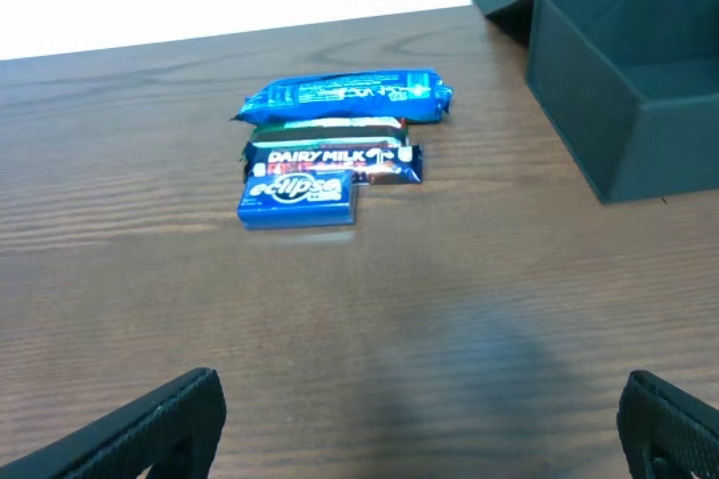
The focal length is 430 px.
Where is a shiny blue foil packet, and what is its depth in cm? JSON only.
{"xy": [404, 93], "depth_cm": 35.2}
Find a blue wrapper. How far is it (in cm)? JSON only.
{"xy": [294, 200], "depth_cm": 29.7}
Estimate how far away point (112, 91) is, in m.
0.46
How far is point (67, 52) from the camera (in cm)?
54.1
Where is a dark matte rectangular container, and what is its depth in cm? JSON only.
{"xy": [685, 87], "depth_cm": 39.2}
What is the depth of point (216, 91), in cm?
44.7
